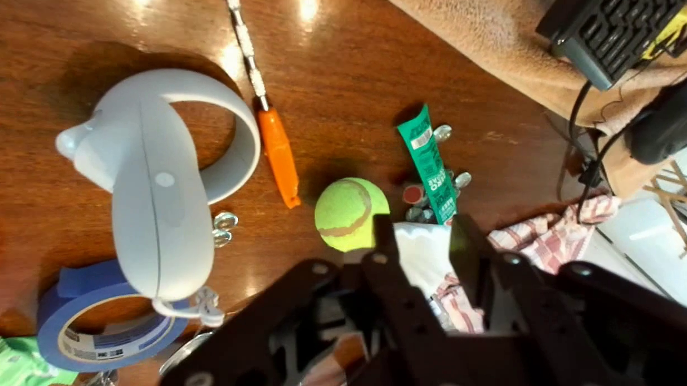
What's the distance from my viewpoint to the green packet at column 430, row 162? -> 366 millimeters
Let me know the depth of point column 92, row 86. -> 223 millimeters
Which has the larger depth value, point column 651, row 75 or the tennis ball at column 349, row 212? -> point column 651, row 75
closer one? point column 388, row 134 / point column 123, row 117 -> point column 123, row 117
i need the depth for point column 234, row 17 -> 225 millimeters
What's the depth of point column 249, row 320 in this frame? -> 97 millimeters
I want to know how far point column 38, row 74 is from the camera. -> 209 millimeters
